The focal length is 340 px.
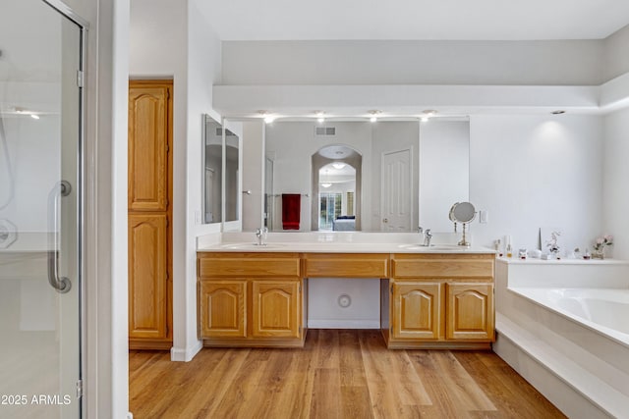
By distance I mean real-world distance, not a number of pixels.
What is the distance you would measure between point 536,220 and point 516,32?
5.70 feet

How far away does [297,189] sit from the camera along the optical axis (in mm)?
3398

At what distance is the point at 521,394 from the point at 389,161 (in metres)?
2.10

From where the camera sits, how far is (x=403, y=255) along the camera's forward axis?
9.28 ft

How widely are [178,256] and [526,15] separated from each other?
3416mm

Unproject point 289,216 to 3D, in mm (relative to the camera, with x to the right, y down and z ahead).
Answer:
(-248, 68, 3387)

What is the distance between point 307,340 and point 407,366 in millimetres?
919

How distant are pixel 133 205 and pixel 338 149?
189 cm

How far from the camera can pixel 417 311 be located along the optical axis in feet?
9.22

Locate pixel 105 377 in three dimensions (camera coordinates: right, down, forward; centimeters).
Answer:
(-98, 79, 161)

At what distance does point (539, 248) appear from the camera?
3287mm

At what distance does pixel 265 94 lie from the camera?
3.12m

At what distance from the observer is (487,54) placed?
321cm

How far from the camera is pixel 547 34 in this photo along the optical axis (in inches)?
122

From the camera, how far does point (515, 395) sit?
2164mm

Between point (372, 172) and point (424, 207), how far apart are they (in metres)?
0.60

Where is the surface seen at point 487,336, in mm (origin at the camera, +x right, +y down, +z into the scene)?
(1411, 1031, 2781)

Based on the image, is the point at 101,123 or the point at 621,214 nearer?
the point at 101,123

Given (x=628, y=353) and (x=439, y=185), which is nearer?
(x=628, y=353)

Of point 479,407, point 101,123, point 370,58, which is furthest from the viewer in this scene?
point 370,58

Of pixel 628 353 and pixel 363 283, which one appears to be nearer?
pixel 628 353

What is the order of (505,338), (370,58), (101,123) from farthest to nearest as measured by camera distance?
1. (370,58)
2. (505,338)
3. (101,123)

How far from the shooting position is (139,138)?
8.96 feet
